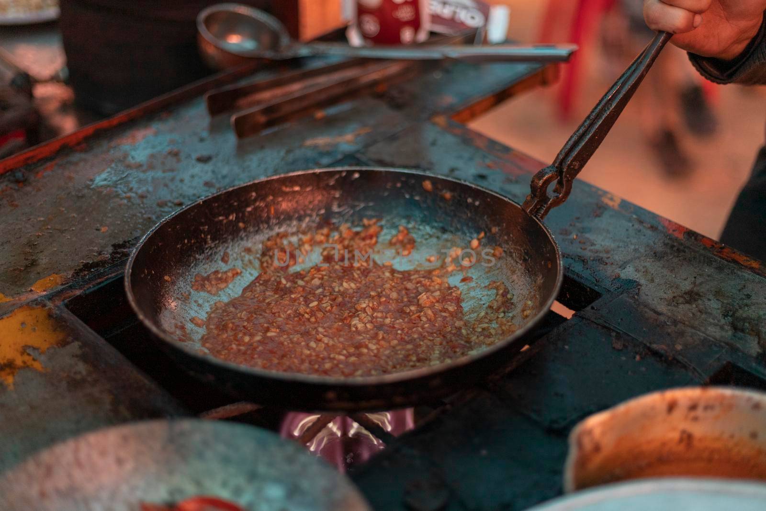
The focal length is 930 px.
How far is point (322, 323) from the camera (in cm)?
64.7
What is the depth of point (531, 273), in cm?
66.0
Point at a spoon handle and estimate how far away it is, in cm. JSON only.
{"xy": [444, 52], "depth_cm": 88.1}
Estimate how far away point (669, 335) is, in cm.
62.6
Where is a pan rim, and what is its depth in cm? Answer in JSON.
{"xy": [341, 380], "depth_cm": 51.9}
